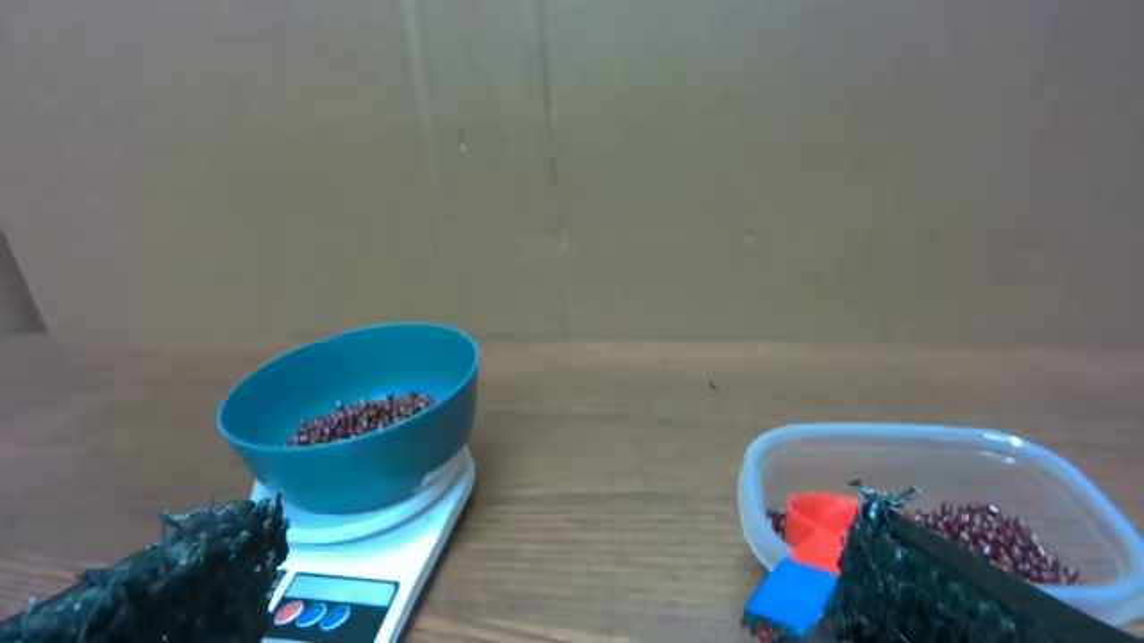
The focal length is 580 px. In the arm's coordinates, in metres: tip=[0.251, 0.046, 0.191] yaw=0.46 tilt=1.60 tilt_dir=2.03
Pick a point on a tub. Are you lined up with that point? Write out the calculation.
Tub: pixel (930, 454)
Spot straight below the gripper: below the image
Gap right in the image ≈ 0.188 m
Gap up in the image ≈ 0.192 m
Image right, in the arm's axes = (cos(yaw), sin(yaw)) = (cos(0.46), sin(0.46)) = (0.896, 0.444)
Image up, in the arm's axes = (-sin(yaw), cos(yaw)) = (-0.444, 0.896)
Move = gap right · image right + gap up · image up = 0.188 · (0.896, 0.444) + 0.192 · (-0.444, 0.896) = (0.083, 0.256) m
Goal = tip + move = (0.251, 0.046) + (0.083, 0.256) = (0.334, 0.302) m
Distance to move = √(0.083² + 0.256²) = 0.269 m
Lined up (within 0.02 m)? 0.269 ≥ 0.02, so no
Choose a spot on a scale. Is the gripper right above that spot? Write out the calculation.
Scale: pixel (420, 534)
Spot straight below the gripper: below the image
Gap right in the image ≈ -0.109 m
Gap up in the image ≈ 0.201 m
Image right, in the arm's axes = (cos(yaw), sin(yaw)) = (cos(0.46), sin(0.46)) = (0.896, 0.444)
Image up, in the arm's axes = (-sin(yaw), cos(yaw)) = (-0.444, 0.896)
Move = gap right · image right + gap up · image up = -0.109 · (0.896, 0.444) + 0.201 · (-0.444, 0.896) = (-0.187, 0.132) m
Goal = tip + move = (0.251, 0.046) + (-0.187, 0.132) = (0.064, 0.178) m
Distance to move = √((-0.187)² + 0.132²) = 0.229 m
Lined up (within 0.02 m)? 0.229 ≥ 0.02, so no
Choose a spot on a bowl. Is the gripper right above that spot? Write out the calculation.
Bowl: pixel (365, 454)
Spot straight below the gripper: below the image
Gap right in the image ≈ -0.125 m
Gap up in the image ≈ 0.192 m
Image right, in the arm's axes = (cos(yaw), sin(yaw)) = (cos(0.46), sin(0.46)) = (0.896, 0.444)
Image up, in the arm's axes = (-sin(yaw), cos(yaw)) = (-0.444, 0.896)
Move = gap right · image right + gap up · image up = -0.125 · (0.896, 0.444) + 0.192 · (-0.444, 0.896) = (-0.197, 0.117) m
Goal = tip + move = (0.251, 0.046) + (-0.197, 0.117) = (0.054, 0.163) m
Distance to move = √((-0.197)² + 0.117²) = 0.229 m
Lined up (within 0.02 m)? 0.229 ≥ 0.02, so no
